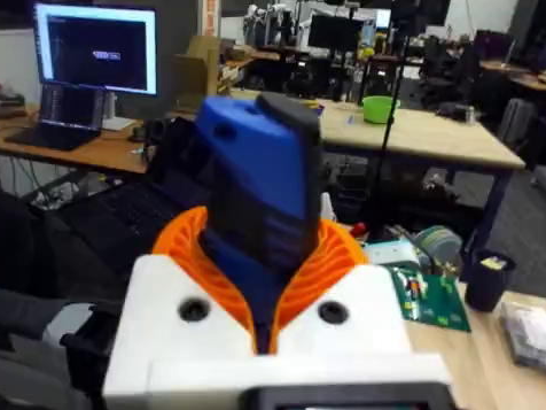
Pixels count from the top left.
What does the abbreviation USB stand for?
Universal Serial Bus
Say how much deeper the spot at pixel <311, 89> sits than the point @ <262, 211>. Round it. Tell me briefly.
Looks like 269 cm.
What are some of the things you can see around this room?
There are monitors, a laptop, tables, a green bowl-like container, a green circuit board, a dark cup and a blue and black object in the gripper.
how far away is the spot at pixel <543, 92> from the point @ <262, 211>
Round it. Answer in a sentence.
I get 506 cm.
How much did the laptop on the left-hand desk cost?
I can't tell the laptop's price from a photo.
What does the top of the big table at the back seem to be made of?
It seems to be made of light-coloured wood.
